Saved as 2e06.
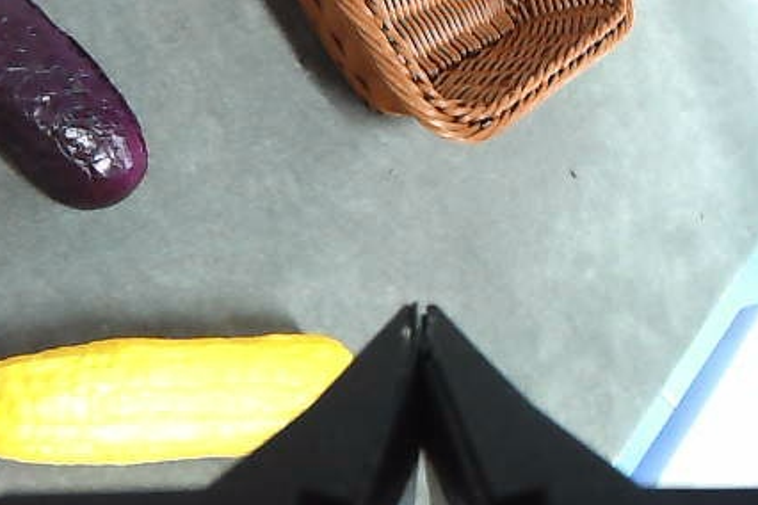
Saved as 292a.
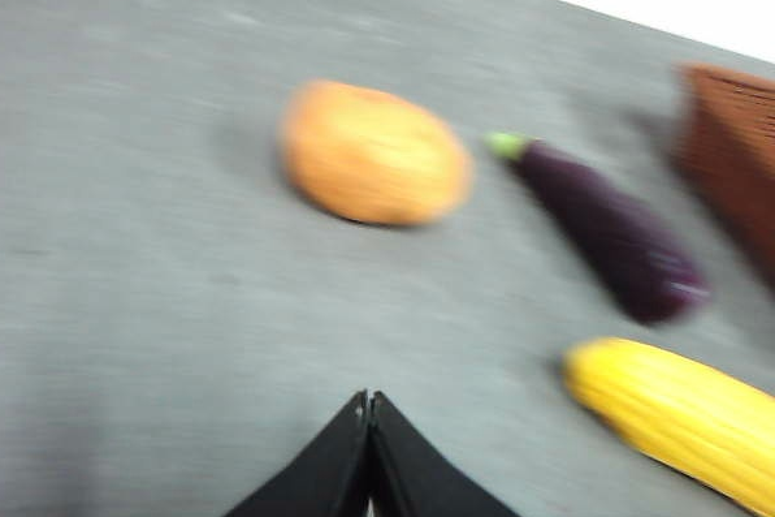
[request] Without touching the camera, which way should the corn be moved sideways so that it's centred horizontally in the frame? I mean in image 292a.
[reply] left
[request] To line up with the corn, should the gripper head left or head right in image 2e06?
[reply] left
